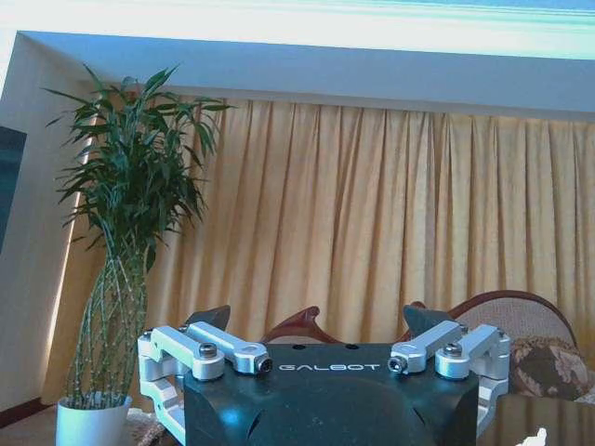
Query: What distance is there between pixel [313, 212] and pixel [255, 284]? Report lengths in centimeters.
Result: 65.5
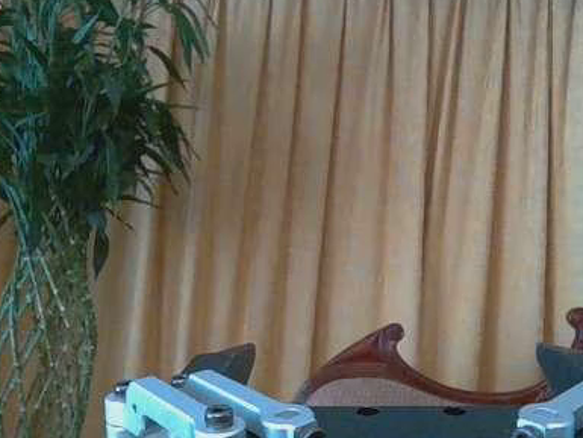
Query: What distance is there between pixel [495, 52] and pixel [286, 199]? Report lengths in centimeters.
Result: 104.9
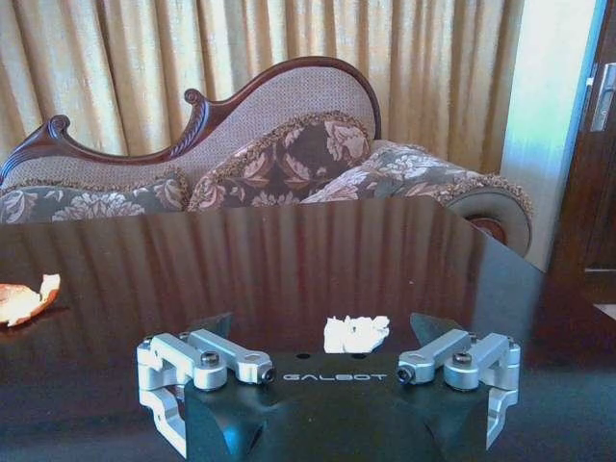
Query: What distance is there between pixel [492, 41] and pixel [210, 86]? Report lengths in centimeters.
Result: 163.5
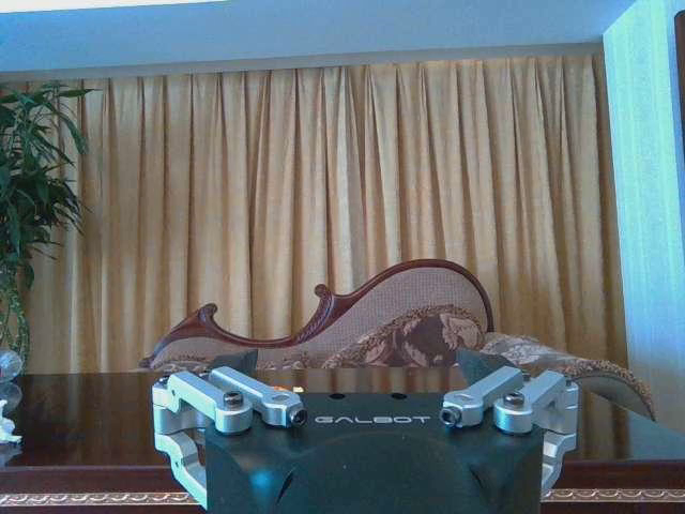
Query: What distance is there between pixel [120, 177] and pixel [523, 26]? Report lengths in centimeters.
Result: 250.5
